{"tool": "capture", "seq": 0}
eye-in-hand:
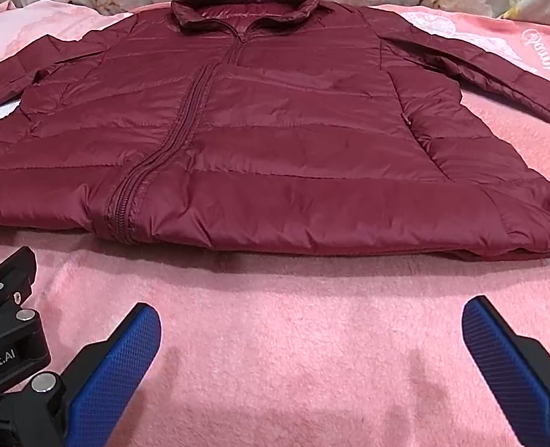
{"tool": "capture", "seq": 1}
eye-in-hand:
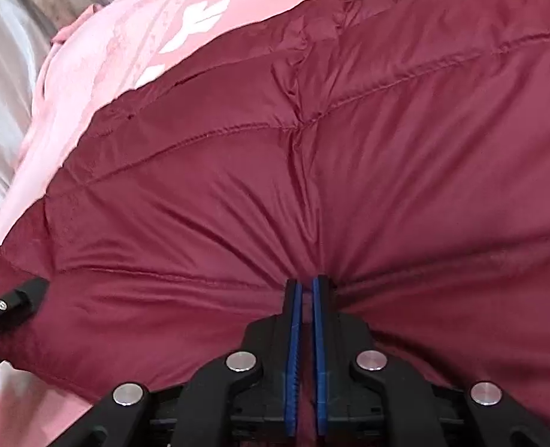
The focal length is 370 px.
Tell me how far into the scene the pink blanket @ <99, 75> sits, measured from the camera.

around 0.490 m

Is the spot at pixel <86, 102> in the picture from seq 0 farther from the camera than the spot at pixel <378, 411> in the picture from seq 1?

yep

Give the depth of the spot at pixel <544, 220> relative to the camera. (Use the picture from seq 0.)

around 0.164 m

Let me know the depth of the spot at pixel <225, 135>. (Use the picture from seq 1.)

around 0.157 m

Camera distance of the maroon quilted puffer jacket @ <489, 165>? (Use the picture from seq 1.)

around 0.102 m

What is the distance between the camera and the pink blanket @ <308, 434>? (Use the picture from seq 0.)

around 0.123 m

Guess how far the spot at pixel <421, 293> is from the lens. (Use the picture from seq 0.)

around 0.169 m

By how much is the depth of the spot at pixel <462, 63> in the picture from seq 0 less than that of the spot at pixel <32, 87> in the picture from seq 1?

0.243 m

